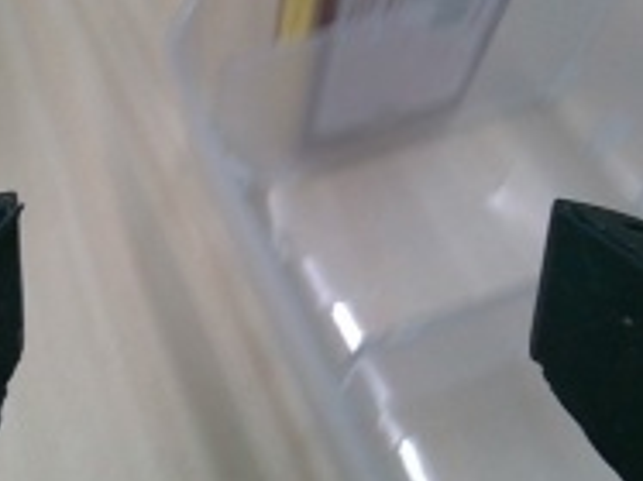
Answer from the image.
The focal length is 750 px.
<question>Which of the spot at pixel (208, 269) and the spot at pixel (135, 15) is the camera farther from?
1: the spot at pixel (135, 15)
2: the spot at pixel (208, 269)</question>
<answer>1</answer>
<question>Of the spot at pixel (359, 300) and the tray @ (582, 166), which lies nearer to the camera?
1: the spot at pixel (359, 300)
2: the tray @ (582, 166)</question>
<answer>1</answer>
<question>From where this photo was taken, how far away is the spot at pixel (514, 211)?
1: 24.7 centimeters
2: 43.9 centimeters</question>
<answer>1</answer>
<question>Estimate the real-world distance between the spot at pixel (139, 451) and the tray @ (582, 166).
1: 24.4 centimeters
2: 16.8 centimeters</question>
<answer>2</answer>
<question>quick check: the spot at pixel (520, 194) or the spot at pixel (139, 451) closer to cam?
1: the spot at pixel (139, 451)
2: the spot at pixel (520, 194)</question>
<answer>1</answer>
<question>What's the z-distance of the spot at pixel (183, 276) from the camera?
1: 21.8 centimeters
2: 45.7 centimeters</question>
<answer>1</answer>
